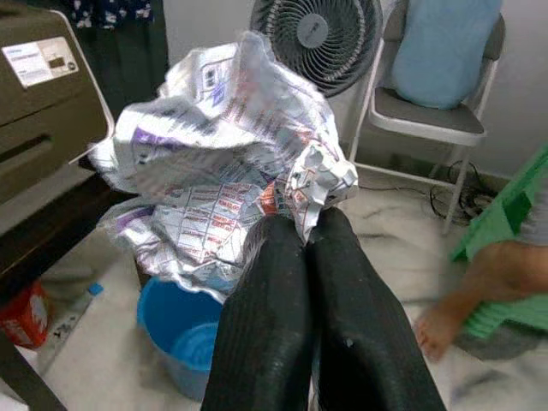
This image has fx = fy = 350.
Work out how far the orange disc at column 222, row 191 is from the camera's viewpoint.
I'd need a view that shows the orange disc, and this one doesn't.

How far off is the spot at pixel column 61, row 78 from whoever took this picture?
About 49.6 cm from the camera.

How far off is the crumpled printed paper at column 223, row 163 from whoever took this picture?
I'd say 11.5 cm.

